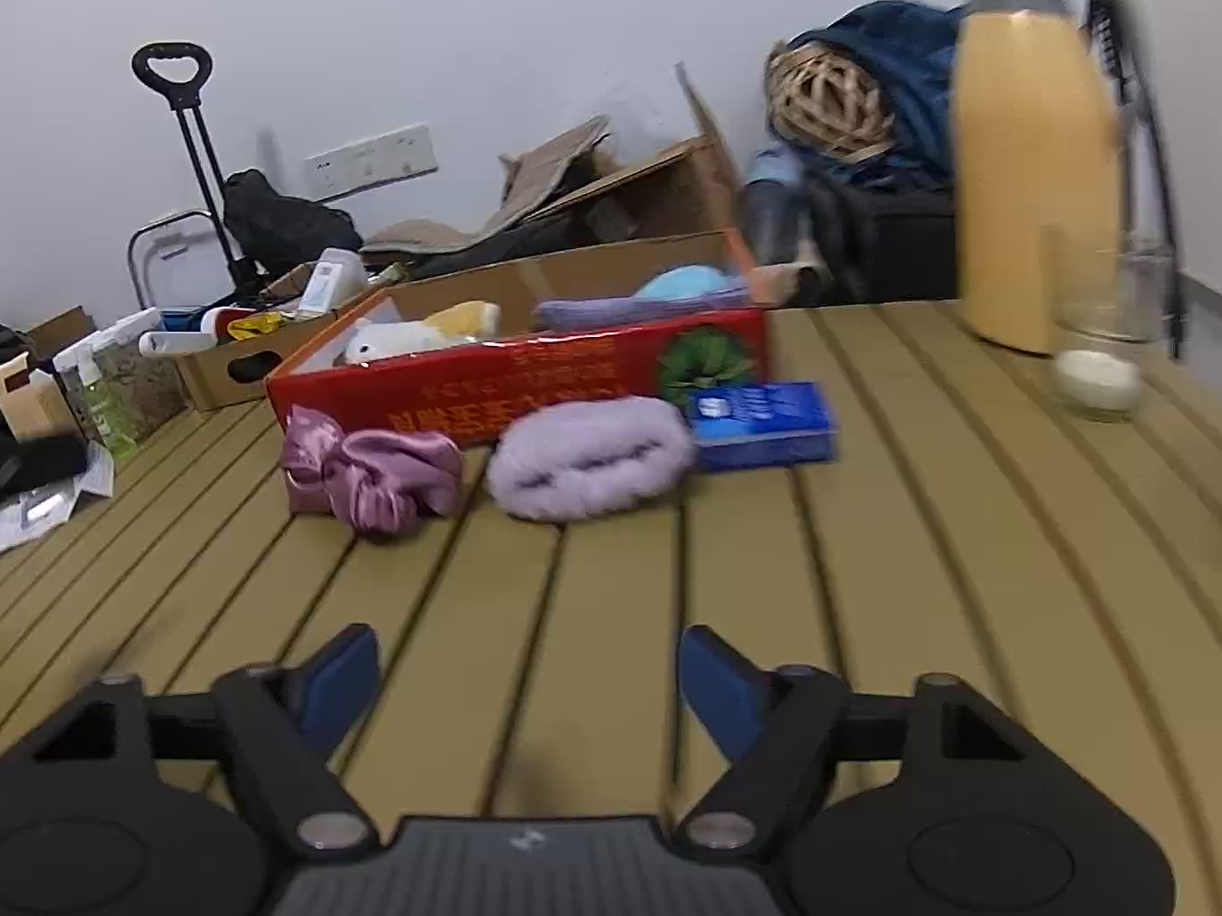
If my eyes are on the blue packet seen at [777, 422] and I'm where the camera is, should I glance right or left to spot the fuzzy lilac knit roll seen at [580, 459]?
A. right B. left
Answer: B
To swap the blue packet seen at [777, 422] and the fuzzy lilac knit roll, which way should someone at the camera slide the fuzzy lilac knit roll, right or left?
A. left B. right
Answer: B
